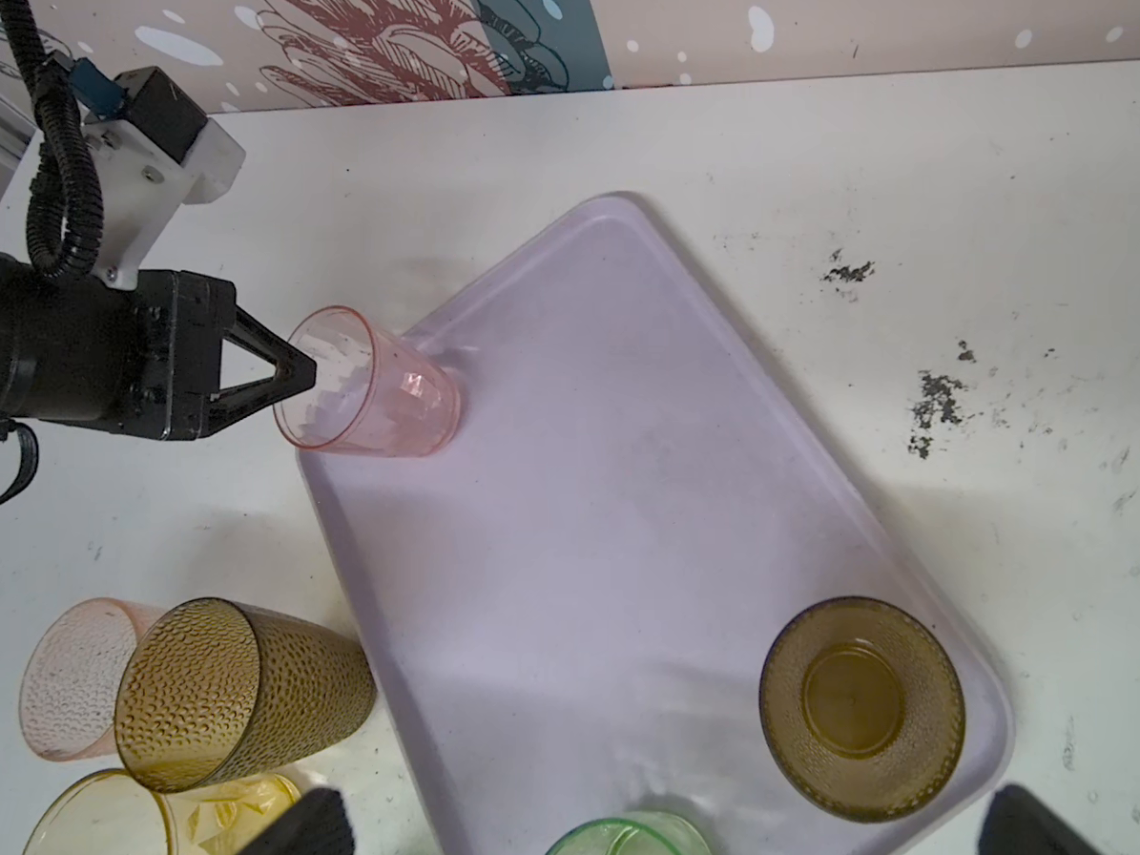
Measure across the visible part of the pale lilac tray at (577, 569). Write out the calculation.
Real span ≈ 27.7 cm
Edge pixels: (410, 768), (834, 460)
Apparent span = √((834 − 410)² + (768 − 460)²) = 524 px
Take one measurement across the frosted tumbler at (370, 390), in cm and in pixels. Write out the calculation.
Real span ≈ 6.8 cm
Edge pixels: (357, 453), (384, 332)
Apparent span = √((384 − 357)² + (453 − 332)²) = 124 px
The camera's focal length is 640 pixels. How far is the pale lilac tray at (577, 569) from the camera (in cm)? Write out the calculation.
Distance from the camera = focal length × real span ÷ apparent span = 640 × 27.7 ÷ 524 = 33.8 cm
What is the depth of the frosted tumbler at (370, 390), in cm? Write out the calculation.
Distance from the camera = focal length × real span ÷ apparent span = 640 × 6.8 ÷ 124 = 35.1 cm
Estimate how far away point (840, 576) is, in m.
0.33
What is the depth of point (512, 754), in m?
0.34
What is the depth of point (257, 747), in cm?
28.2
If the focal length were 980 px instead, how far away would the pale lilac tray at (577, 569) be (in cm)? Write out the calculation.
Distance from the camera = focal length × real span ÷ apparent span = 980 × 27.7 ÷ 524 = 51.8 cm
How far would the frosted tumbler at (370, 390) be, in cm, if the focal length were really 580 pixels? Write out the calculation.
Distance from the camera = focal length × real span ÷ apparent span = 580 × 6.8 ÷ 124 = 31.8 cm
